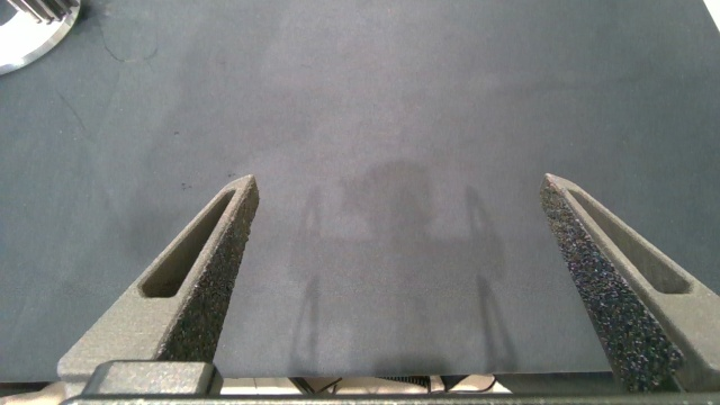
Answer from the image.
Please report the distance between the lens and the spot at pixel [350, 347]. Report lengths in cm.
~20.7 centimetres.

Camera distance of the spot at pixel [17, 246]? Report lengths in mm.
~239 millimetres.

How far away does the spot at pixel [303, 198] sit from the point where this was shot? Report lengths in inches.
~9.5 inches.

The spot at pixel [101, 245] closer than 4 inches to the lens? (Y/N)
N.

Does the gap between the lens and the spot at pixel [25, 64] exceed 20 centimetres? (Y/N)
Y.

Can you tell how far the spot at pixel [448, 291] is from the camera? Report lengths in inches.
~8.5 inches.

